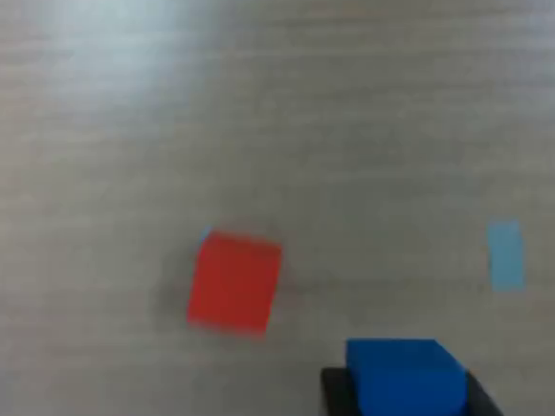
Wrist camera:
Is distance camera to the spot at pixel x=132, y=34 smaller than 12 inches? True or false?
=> true
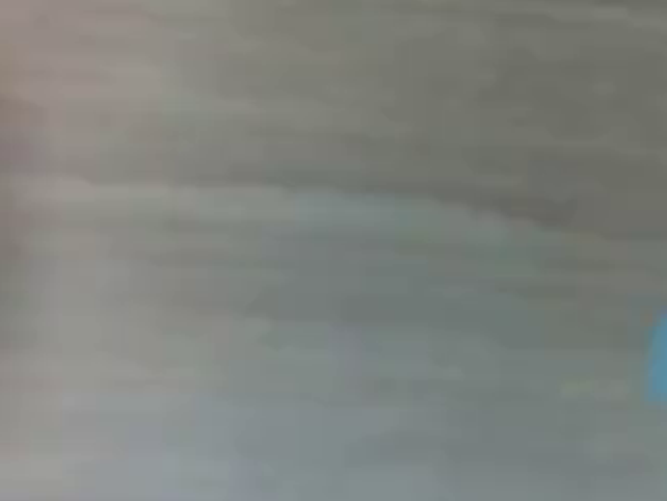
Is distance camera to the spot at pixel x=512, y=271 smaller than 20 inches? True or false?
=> true
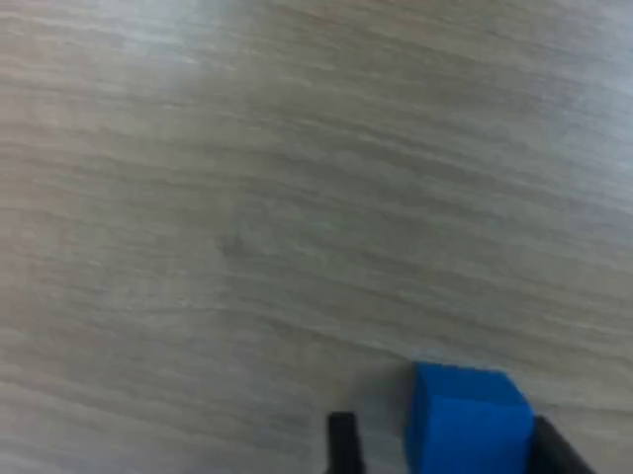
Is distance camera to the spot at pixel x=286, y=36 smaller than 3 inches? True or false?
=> false
